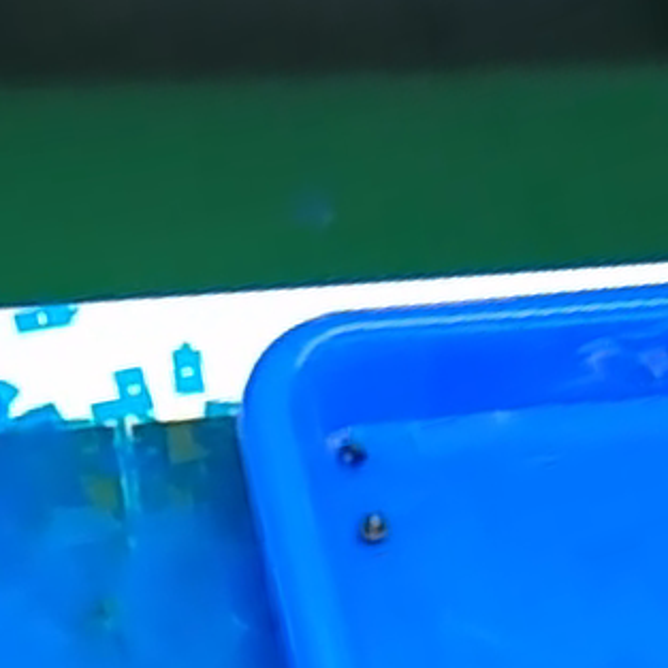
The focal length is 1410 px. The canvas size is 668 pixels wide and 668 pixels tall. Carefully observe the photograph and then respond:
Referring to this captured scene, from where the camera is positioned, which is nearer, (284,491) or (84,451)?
(284,491)

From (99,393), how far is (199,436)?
0.028 metres

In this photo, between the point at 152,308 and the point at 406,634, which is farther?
the point at 152,308

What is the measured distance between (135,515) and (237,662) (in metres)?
0.046

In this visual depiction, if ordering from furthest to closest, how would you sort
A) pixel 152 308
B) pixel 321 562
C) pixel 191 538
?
1. pixel 152 308
2. pixel 191 538
3. pixel 321 562

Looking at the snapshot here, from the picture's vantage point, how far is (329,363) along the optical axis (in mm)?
333

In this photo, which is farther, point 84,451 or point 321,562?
point 84,451

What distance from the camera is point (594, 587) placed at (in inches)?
13.17

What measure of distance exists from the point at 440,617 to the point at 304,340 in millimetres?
71

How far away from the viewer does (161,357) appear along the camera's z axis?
0.365m

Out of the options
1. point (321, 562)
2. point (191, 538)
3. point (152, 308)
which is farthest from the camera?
point (152, 308)

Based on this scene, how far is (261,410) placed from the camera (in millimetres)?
322

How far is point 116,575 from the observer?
1.064ft

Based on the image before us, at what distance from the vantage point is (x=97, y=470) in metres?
0.343

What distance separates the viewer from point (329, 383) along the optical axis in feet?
1.095

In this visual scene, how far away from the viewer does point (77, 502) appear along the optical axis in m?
0.336

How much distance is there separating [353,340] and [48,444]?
0.261ft

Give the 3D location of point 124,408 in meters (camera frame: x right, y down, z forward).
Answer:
(-0.053, 0.019, 0.355)

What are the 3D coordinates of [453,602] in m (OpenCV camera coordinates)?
(0.028, 0.062, 0.326)

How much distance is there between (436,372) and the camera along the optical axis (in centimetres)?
34.7

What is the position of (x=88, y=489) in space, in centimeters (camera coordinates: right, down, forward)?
(-5.9, 3.8, 33.9)

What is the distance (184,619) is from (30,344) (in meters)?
0.088
